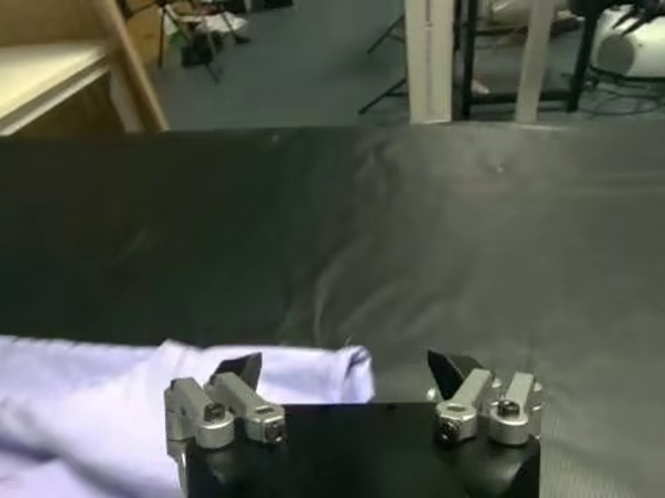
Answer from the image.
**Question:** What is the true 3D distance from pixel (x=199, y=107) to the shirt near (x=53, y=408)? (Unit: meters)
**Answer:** 2.89 meters

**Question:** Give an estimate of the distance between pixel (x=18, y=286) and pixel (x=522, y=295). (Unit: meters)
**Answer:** 0.47 meters

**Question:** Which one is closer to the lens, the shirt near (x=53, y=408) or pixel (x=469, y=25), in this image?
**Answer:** The shirt near (x=53, y=408)

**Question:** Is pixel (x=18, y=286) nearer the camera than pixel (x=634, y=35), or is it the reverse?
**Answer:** Pixel (x=18, y=286)

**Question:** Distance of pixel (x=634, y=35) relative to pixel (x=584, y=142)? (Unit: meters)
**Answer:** 2.26 meters

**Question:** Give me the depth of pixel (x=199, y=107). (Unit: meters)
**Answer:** 2.91 meters

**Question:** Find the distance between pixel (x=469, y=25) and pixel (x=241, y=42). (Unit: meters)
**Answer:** 2.48 meters

